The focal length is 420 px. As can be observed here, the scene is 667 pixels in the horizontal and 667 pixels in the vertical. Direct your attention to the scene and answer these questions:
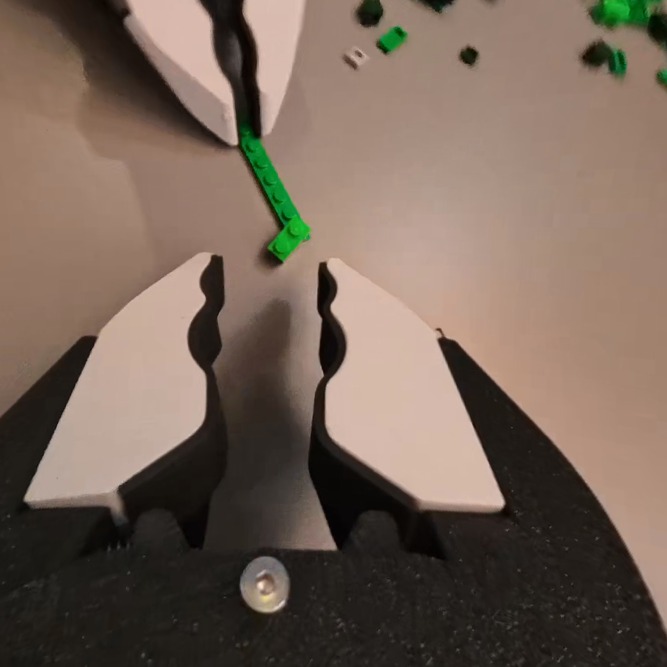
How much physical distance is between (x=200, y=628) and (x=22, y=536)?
1.14 inches

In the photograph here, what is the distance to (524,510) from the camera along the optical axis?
0.07 m

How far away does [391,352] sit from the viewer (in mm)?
93

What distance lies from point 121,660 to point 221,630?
0.034 feet

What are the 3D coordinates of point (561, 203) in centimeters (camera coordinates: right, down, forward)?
(10.5, -6.4, 21.5)

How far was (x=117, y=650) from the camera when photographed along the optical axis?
0.04 m

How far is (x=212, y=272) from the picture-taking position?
11.2 centimetres

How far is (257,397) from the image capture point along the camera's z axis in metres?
0.15

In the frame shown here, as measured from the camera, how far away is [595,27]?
24.9 centimetres

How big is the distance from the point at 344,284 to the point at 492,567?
69 millimetres

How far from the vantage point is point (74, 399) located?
72 mm

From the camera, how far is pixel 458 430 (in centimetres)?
7.9

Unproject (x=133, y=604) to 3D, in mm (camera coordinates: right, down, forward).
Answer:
(-23, 30, 48)

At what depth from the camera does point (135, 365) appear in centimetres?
8.1

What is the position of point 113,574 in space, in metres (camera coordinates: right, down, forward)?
(-0.027, 0.028, 0.049)

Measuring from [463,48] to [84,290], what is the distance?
0.21 meters
